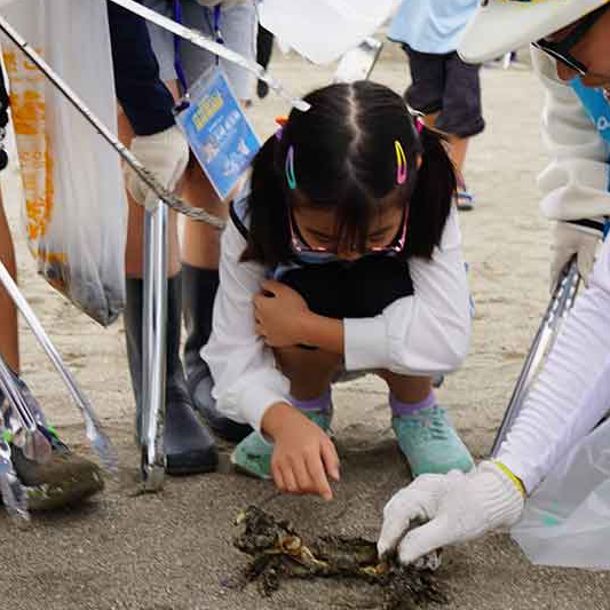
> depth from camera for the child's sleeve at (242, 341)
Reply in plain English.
The estimated depth of the child's sleeve at (242, 341) from the camera is 8.4ft.
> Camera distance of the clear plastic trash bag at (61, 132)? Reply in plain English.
Along the camera's viewing axis, the clear plastic trash bag at (61, 132) is 8.7ft out.
